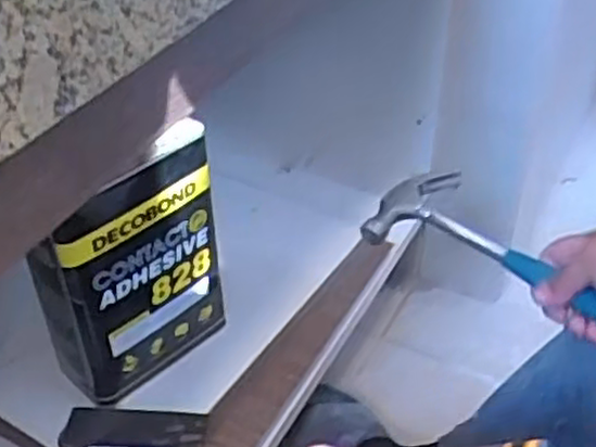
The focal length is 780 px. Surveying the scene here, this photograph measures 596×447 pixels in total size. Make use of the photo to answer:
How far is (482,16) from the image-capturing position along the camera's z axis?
3.309 feet

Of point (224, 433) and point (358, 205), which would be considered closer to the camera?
point (224, 433)

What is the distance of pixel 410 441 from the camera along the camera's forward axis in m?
0.984

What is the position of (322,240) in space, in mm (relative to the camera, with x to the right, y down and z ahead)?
(31, 21, 989)

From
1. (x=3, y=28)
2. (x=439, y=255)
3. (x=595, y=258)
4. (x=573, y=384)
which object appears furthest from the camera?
(x=439, y=255)

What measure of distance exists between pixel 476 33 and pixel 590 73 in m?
0.407

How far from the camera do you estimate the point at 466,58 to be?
103.3 centimetres

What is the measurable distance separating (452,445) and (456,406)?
23.0cm

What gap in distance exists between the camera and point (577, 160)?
4.424 ft

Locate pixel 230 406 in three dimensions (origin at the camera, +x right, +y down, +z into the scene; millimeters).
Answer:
(-66, 180, 772)

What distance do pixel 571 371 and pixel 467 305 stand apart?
0.410 m

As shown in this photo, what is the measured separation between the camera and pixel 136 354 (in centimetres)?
74.5

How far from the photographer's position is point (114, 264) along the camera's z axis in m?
0.676

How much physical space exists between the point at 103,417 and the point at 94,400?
0.021 meters

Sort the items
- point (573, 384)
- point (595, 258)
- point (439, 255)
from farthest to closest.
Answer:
1. point (439, 255)
2. point (573, 384)
3. point (595, 258)

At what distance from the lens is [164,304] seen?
2.446 feet

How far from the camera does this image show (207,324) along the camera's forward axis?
0.804m

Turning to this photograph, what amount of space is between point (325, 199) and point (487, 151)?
0.302 metres

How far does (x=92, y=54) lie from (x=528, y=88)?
966 mm

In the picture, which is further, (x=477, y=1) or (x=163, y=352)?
(x=477, y=1)

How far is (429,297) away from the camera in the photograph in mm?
1129

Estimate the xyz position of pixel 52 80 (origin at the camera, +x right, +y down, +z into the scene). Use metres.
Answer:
(-0.101, -0.059, 0.323)

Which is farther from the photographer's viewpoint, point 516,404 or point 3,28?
point 516,404
